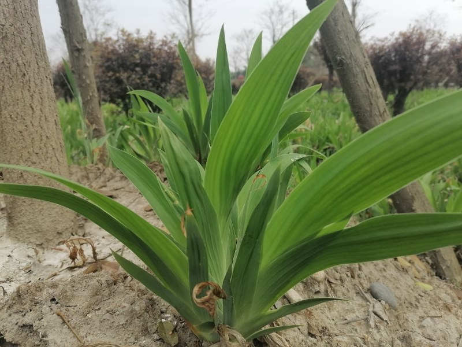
Estimate depth: the curled dry leaf seen at (208, 296).
=> 40.5 cm
Before I pick it up, is the curled dry leaf seen at (208, 296) wider than 5 cm? (yes/no)
=> No
camera to the green leaf seen at (195, 200) distance pls
=> 43.9 cm
